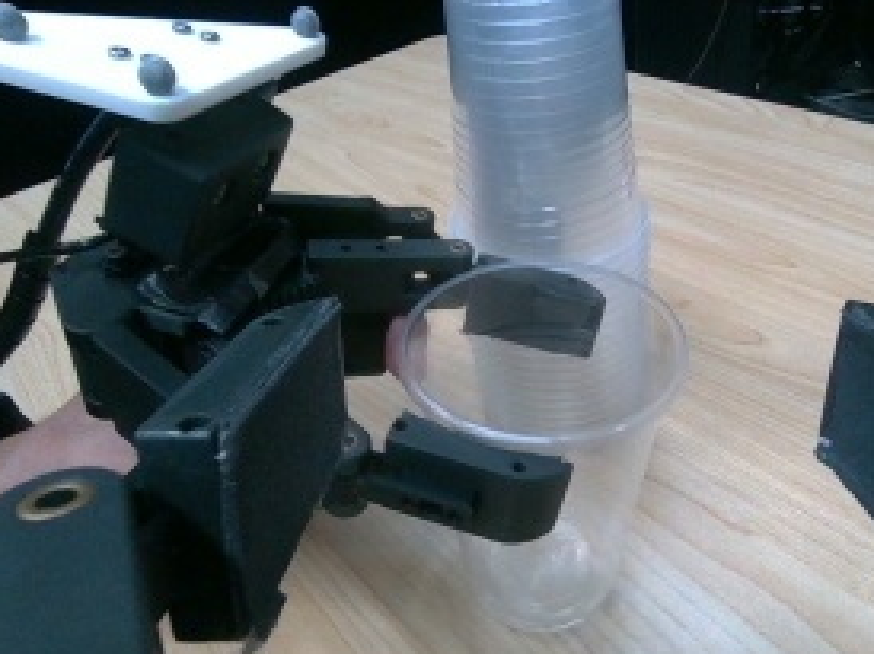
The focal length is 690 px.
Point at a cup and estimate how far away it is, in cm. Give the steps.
Location: (543, 346)
Endpoints: (511, 263), (615, 575)
Apparent span = √((615 - 511)² + (575 - 263)²) = 329 px
True span ≈ 9.7 cm
Distance = focal length · true span / apparent span = 690 · 9.7 / 329 = 20.3 cm
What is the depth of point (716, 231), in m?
0.391
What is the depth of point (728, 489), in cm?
25.3
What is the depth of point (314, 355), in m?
0.087
